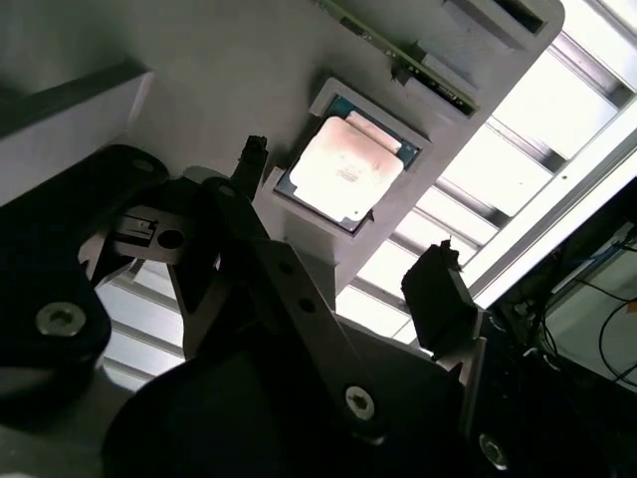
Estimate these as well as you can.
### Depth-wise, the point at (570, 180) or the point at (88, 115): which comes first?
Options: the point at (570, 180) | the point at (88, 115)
the point at (88, 115)

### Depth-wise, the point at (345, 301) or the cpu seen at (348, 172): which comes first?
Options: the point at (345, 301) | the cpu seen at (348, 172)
the cpu seen at (348, 172)

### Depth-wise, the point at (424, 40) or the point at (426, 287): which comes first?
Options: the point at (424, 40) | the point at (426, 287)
the point at (426, 287)

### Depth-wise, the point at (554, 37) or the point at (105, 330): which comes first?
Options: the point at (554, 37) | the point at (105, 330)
the point at (105, 330)

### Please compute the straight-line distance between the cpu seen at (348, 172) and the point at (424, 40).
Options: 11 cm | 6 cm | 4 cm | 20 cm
6 cm

